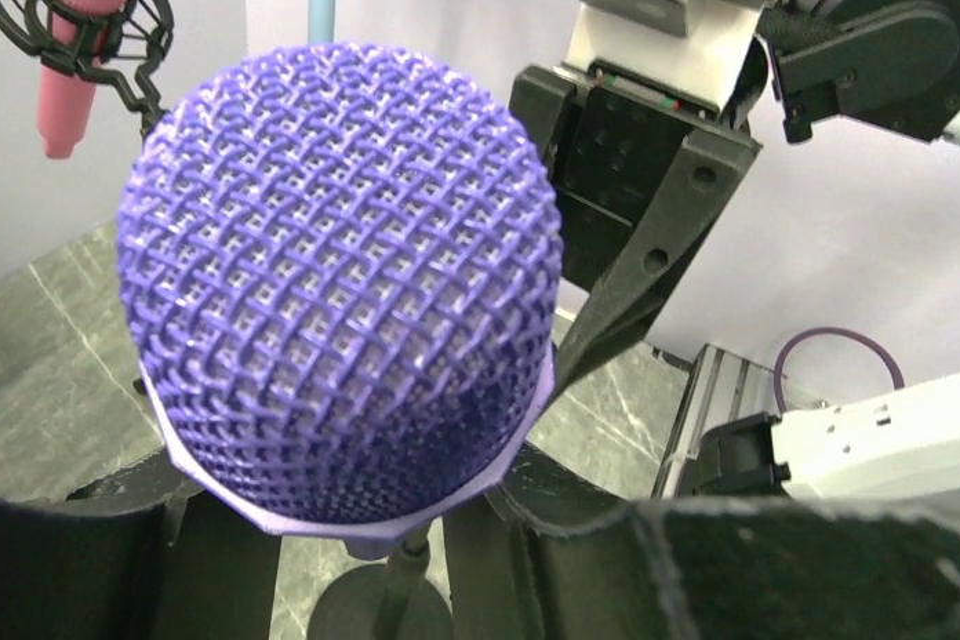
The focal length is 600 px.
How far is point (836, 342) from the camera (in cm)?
64.3
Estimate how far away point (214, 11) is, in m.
0.76
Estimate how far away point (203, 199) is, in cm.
7.4
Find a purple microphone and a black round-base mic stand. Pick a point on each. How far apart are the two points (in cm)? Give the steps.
Purple microphone: pixel (340, 220), depth ≈ 7.1 cm
Black round-base mic stand: pixel (363, 597), depth ≈ 44.4 cm
Difference in the image plane ≈ 22.5 cm
Depth difference = 44.4 − 7.1 = 37.3 cm
Straight-line distance = √(difference in the image plane² + depth difference²) = √(22.5² + 37.3²) = 43.6 cm
